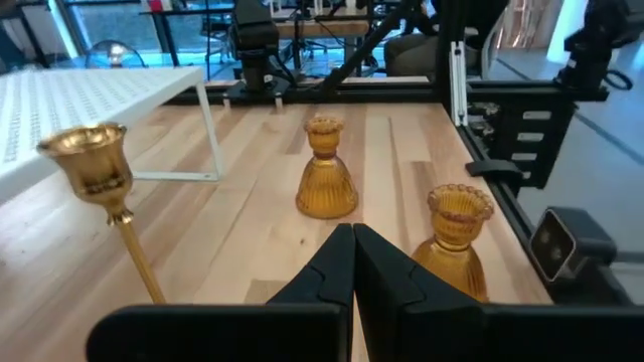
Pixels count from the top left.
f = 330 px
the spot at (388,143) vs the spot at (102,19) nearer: The spot at (388,143).
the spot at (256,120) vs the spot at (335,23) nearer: The spot at (256,120).
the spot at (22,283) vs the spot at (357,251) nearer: The spot at (357,251).
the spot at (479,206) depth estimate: 8.2 in.
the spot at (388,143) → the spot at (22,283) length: 18.8 in.
